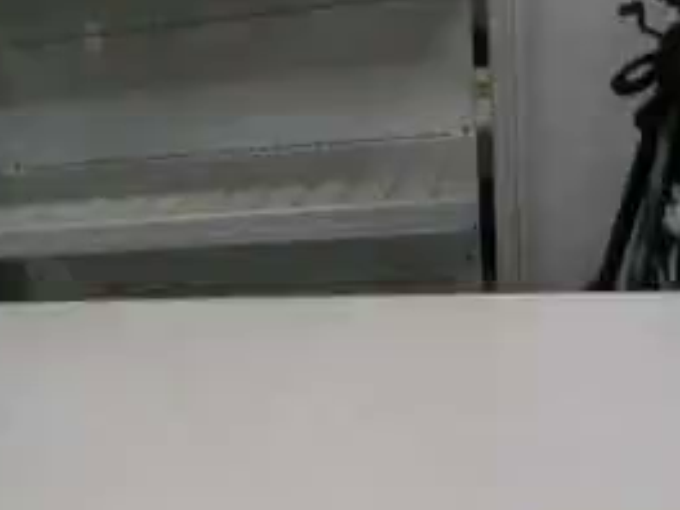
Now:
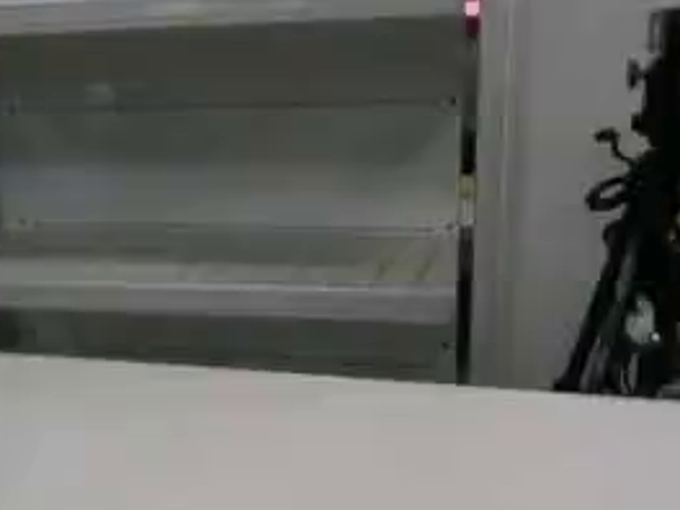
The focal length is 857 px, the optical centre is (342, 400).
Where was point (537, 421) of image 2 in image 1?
[584, 327]
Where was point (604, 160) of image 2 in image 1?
[630, 38]
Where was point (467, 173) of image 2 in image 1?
[481, 67]
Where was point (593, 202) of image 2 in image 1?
[620, 85]
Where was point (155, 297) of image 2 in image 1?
[160, 231]
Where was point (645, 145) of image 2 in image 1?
[675, 16]
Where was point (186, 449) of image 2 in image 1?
[194, 392]
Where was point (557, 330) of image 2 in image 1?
[589, 229]
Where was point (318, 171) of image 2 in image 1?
[320, 81]
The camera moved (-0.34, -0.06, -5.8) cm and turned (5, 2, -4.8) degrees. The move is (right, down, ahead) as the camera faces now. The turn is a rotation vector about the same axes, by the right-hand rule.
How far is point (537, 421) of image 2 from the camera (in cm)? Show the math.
In image 1: (584, 327)
Lens distortion: small
With the camera's turn undone = (584, 327) rotated by (-5, -2, 4.8) degrees = (554, 421)
Shift in x = 554 − 537 = 17 px
Pixels from centre = 554 − 342 = 212 px
Depth = (focal length × move right − pixels from centre × move ahead) / shift = (857 × (-0.34) − 212 × (-5.8)) / 17 = (-291.38 − (-1229.6)) / 17 = 938.22 / 17 = 55.2 cm
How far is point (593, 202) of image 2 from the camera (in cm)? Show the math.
In image 1: (620, 85)
Lens distortion: small
With the camera's turn undone = (620, 85) rotated by (-5, -2, 4.8) degrees = (602, 192)
Shift in y = 192 − 202 = -10 px
Pixels from centre = 192 − 400 = -208 px
Depth = (focal length × move down − pixels from centre × move ahead) / shift = (857 × (-0.06) − (-208) × (-5.8)) / (-10) = (-51.42 − 1206.4) / (-10) = -1257.82 / (-10) = 125.8 cm
